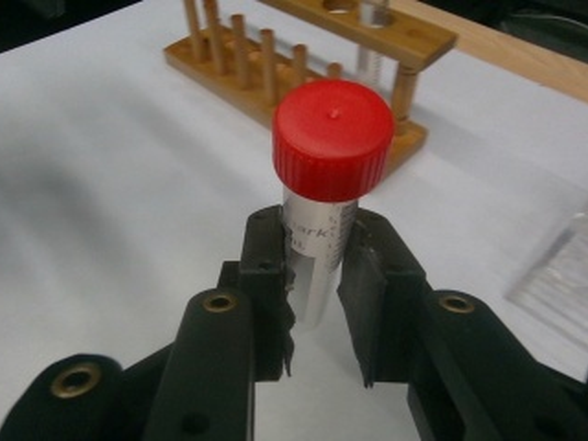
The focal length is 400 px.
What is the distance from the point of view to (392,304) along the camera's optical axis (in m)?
0.08

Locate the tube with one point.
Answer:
[318,263]

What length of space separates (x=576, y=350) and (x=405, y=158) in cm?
14.8

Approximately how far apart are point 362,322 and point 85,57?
41.7 centimetres

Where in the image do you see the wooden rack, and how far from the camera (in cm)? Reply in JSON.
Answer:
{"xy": [300, 56], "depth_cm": 25.1}

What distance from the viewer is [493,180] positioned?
0.914ft

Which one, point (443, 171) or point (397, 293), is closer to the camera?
point (397, 293)

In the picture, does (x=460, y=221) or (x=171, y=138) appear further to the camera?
(x=171, y=138)

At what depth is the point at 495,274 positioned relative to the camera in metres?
0.23

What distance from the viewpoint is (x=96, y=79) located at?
36.2cm

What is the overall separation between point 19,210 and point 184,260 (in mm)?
128

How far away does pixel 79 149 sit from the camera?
0.994 feet

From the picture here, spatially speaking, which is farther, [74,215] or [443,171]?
[443,171]

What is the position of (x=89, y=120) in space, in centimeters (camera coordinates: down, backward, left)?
(-8.4, -32.5, 17.1)

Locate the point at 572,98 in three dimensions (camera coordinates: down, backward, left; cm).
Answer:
(-9.9, -33.2, -22.5)

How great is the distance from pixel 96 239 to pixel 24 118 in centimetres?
16.2

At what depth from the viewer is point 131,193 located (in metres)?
0.27

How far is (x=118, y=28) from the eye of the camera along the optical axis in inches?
16.57

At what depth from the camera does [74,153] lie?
0.30m
